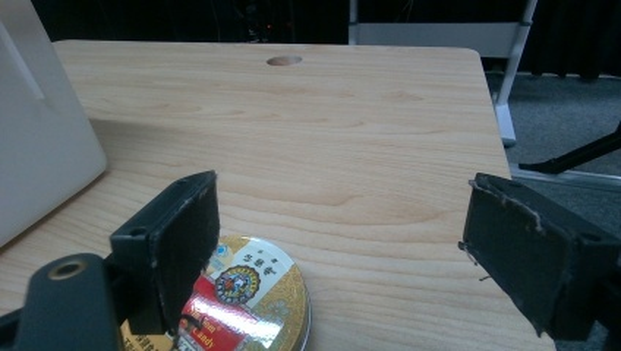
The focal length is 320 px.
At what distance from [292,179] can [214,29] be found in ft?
6.29

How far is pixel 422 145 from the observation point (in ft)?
0.79

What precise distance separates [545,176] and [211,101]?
4.224 ft

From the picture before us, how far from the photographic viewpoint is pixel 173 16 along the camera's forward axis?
71.16 inches

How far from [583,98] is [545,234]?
208.0 centimetres

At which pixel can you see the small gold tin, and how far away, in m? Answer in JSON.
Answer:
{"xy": [242, 303], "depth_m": 0.120}

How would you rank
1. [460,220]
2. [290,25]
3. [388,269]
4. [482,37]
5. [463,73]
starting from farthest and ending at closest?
[290,25]
[482,37]
[463,73]
[460,220]
[388,269]

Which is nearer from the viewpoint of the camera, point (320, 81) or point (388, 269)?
point (388, 269)

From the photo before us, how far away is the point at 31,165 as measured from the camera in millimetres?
181

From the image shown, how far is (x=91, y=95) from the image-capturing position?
1.228 feet

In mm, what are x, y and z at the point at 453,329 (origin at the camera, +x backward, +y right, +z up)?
(-129, 59, -63)

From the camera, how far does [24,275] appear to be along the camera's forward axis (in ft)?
0.54

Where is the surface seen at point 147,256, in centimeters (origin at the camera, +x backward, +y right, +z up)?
(-6.2, -3.2, -1.6)

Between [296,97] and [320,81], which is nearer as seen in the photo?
[296,97]

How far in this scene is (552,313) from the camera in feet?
0.22

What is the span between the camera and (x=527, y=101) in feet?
5.30

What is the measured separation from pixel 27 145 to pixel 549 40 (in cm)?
219.7

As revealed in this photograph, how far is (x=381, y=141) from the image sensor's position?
9.85 inches
